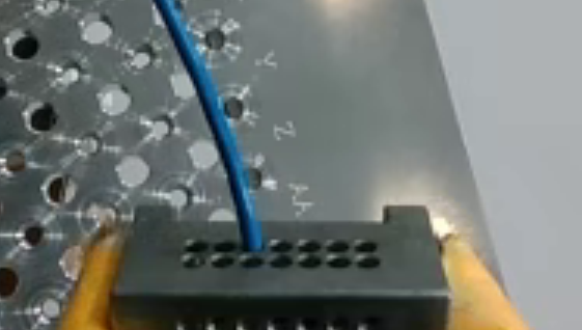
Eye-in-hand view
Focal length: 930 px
When point (x=567, y=66) and point (x=29, y=129) are compared by camera distance, the farther is point (x=567, y=66).
When point (x=496, y=241) and point (x=57, y=300) are compared by camera distance, the farther is point (x=496, y=241).
Looking through the camera, point (x=312, y=20) is about 26.2 cm away.
The picture puts point (x=543, y=35) at a depth of 28.8 cm.
Measured in 3D, the distance from point (x=29, y=129) to point (x=427, y=197) is 11.1 cm.
Along the camera's viewing axis, point (x=427, y=197) is 26.3 cm out.
